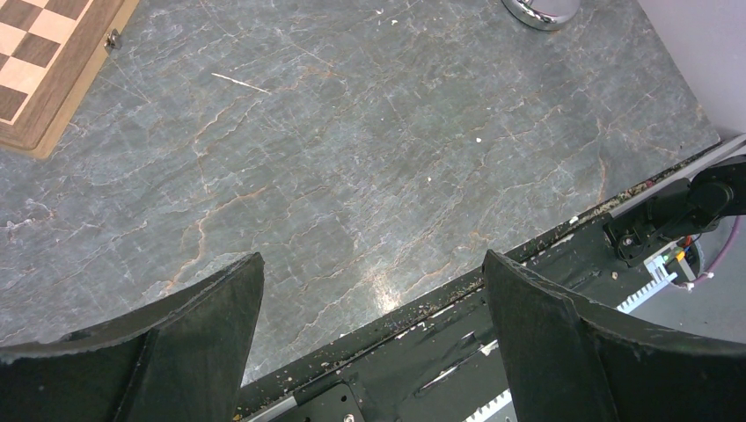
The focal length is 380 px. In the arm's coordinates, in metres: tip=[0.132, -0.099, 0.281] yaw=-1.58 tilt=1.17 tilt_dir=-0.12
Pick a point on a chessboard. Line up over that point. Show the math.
Chessboard: pixel (55, 31)
Where the gripper would land: (309, 299)
Gap right in the picture: about -0.268 m
Gap up in the picture: about 0.256 m
Picture right, in the arm's axes = (cos(yaw), sin(yaw)) = (cos(-1.58), sin(-1.58)) = (-0.009, -1.000)
Picture up, in the arm's axes = (-sin(yaw), cos(yaw)) = (1.000, -0.009)
Move = gap right * picture right + gap up * picture up = -0.268 * (-0.009, -1.000) + 0.256 * (1.000, -0.009) = (0.258, 0.266) m
New position = tip + move = (0.132, -0.099) + (0.258, 0.266) = (0.390, 0.167) m
Length of the move = sqrt(0.258^2 + 0.266^2) = 0.371 m
Lined up to begin with (within 0.02 m)? 0.371 >= 0.02, so no
